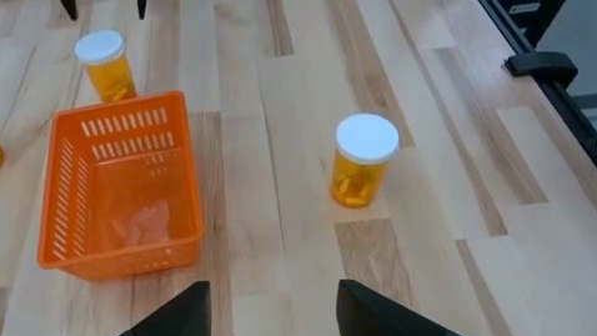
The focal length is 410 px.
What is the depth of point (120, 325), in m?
0.298
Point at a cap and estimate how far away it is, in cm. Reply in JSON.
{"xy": [101, 45], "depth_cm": 37.4}
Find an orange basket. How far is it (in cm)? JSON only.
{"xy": [120, 214], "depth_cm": 35.0}
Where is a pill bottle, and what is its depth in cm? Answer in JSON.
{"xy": [367, 136], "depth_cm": 29.2}
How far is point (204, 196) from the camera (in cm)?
35.5
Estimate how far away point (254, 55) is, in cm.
45.6
